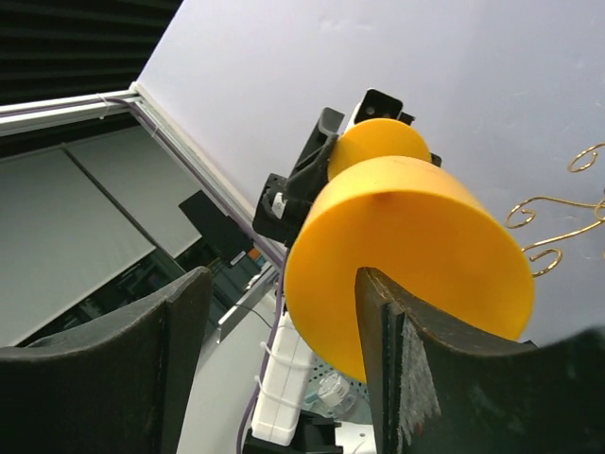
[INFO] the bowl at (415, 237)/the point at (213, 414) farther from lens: the point at (213, 414)
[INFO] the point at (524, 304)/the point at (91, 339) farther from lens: the point at (524, 304)
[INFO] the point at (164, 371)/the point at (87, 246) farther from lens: the point at (87, 246)
